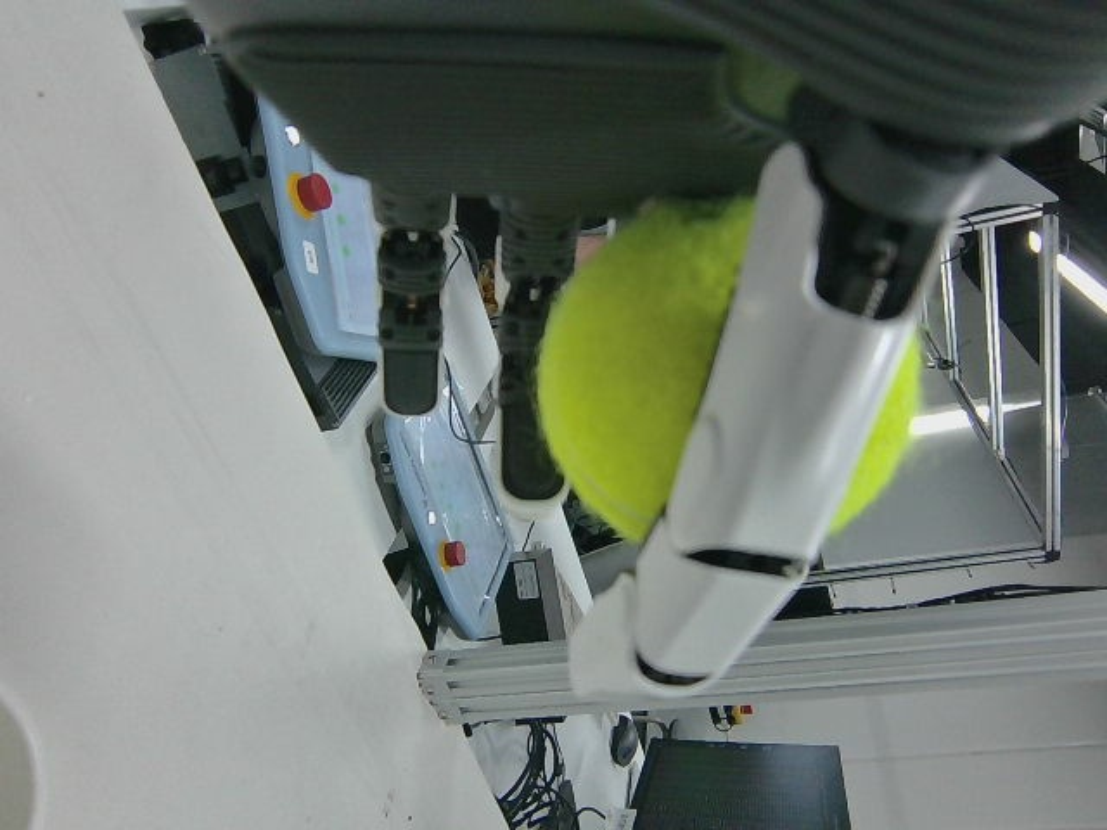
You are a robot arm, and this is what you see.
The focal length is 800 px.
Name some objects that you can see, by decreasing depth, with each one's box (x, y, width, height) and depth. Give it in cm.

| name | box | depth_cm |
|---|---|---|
| black computer mouse | [611, 716, 27, 52] | 160.0 |
| black computer monitor | [631, 740, 220, 90] | 128.8 |
| aluminum profile beam | [419, 591, 688, 132] | 59.1 |

